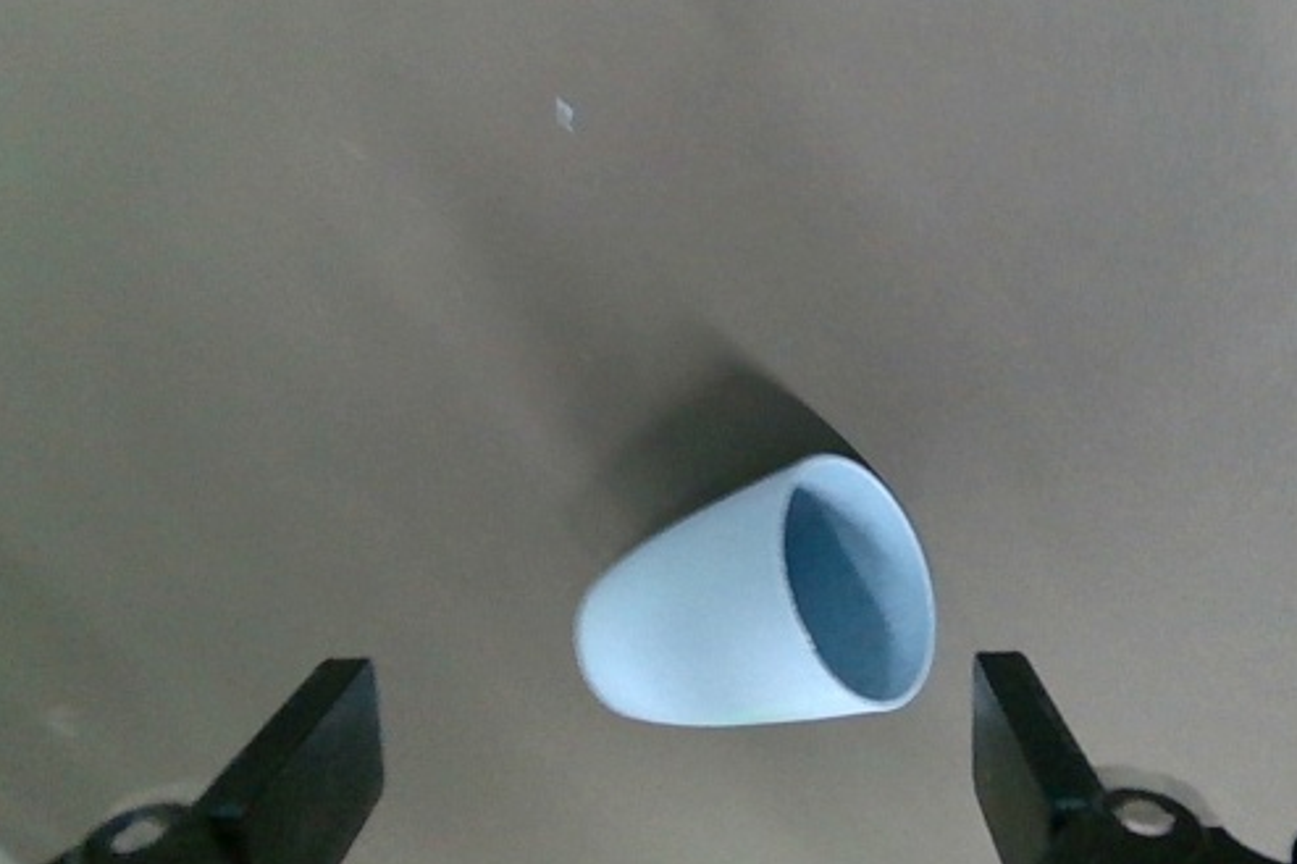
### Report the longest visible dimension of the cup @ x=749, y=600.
0.122 m

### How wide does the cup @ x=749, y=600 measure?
0.071 m

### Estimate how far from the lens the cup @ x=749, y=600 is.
0.290 m

